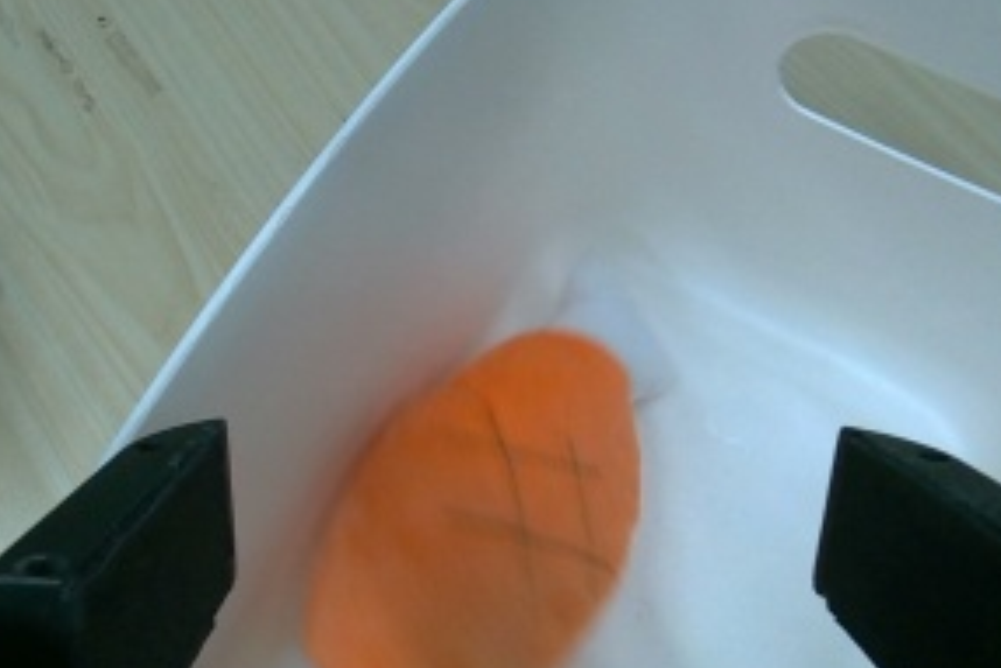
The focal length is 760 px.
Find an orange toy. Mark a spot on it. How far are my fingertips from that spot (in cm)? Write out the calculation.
Where the fingertips would meet: pixel (510, 449), depth ≈ 11.2 cm
Orange toy: pixel (484, 515), depth ≈ 19.8 cm
Forward = object depth - fingertip depth = 19.8 - 11.2 = 8.6 cm
Right of the fingertips ≈ 0.0 cm
Down from the fingertips ≈ 2.2 cm
Total distance = √(forward² + right² + down²) = √(8.6² + 0.0² + 2.2²) = 8.9 cm
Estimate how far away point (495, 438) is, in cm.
20.2
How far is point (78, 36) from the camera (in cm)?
31.9
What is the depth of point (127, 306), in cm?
27.6
